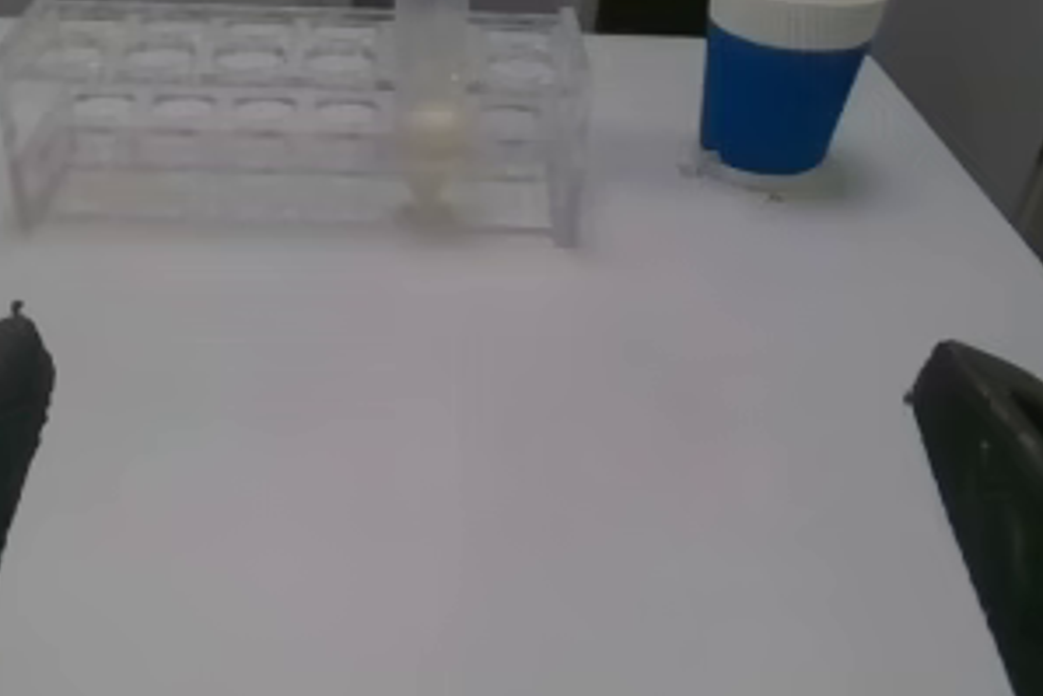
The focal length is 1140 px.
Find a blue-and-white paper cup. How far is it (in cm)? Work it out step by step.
Location: (789, 43)
Opposite edges: (709, 58), (859, 69)
Size in pixels = √((859 − 709)² + (69 − 58)²) = 150 px
True size ≈ 6.4 cm
Depth = focal length × true size / size in pixels = 1140 × 6.4 / 150 = 48.6 cm
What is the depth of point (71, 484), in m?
0.365
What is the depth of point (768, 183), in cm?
52.7
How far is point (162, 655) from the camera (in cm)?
31.4
